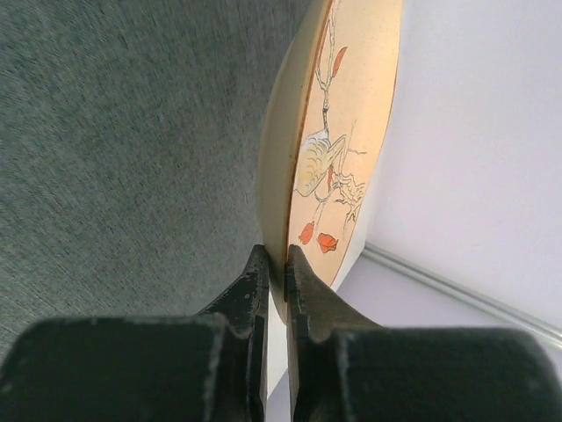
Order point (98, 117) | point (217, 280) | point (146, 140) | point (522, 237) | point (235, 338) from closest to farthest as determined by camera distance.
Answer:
1. point (235, 338)
2. point (98, 117)
3. point (146, 140)
4. point (217, 280)
5. point (522, 237)

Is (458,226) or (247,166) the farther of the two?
(458,226)

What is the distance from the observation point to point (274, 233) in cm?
12.3

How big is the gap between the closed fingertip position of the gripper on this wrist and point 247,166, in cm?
15.1

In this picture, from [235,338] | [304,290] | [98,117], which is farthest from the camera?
[98,117]

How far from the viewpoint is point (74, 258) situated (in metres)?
0.183

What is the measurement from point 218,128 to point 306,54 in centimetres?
14.5

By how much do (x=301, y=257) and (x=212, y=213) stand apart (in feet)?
0.523

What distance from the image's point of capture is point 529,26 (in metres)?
0.394

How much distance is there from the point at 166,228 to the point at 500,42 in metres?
0.450

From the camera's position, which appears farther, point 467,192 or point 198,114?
point 467,192

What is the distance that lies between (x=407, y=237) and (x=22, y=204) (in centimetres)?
71.5

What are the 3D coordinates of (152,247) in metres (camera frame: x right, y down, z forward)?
(-0.088, 0.024, 0.230)

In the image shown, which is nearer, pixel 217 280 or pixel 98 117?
pixel 98 117

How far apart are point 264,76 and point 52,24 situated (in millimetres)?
150

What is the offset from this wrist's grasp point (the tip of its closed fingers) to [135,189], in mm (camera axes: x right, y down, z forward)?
(-85, -29, 51)

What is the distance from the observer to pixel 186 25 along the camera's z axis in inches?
7.34

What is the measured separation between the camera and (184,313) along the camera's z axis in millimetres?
292

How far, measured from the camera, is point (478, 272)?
2.299ft

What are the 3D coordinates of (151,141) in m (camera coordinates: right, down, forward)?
(-0.076, -0.040, 0.197)

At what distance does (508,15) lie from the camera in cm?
39.6

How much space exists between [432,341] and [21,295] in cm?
19.8

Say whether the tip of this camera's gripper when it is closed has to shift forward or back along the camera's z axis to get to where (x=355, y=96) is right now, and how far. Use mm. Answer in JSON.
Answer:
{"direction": "forward", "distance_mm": 40}

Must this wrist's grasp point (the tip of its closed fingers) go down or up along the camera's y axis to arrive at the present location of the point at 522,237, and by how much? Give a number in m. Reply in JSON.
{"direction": "down", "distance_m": 0.029}

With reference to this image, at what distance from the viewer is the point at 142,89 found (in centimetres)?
17.9

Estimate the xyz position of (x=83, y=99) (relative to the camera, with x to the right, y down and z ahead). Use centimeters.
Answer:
(-9.2, -5.1, 15.6)

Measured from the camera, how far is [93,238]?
0.620 ft
